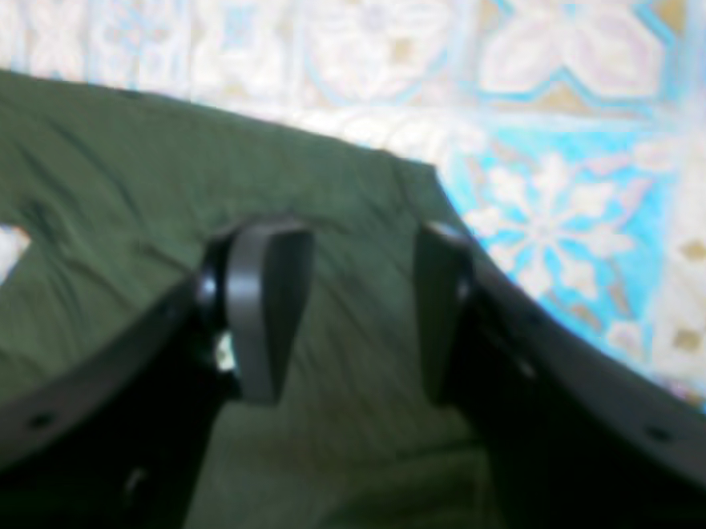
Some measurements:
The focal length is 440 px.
Q1. distance camera pixel column 455, row 519
A1. 20.0cm

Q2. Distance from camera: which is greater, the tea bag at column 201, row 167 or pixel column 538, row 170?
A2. I don't see any tea bag in this image.

Q3. Where in the image do you see the fabric, and how far from the camera (in centimeters)?
A3. column 97, row 186, 26.5cm

